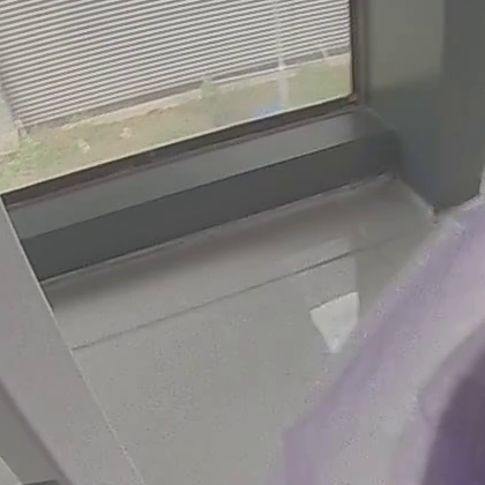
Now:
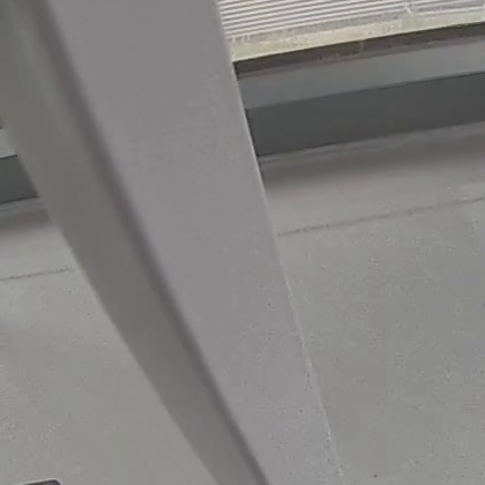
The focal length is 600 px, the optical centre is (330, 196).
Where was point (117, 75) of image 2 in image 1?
out of view
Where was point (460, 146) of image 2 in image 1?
[252, 233]
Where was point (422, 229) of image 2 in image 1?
[227, 314]
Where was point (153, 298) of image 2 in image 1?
[24, 432]
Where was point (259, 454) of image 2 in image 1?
out of view
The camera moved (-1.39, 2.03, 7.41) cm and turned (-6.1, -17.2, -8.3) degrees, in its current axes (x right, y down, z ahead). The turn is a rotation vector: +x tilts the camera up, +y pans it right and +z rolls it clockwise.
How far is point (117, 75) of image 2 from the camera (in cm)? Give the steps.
Match in image 1: out of view, so can't triangulate
Estimated depth: about 6.4 cm
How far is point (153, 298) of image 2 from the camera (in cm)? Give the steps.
Match in image 1: (24, 432)
Lens distortion: too large to triangulate
Estimated depth: about 8.4 cm
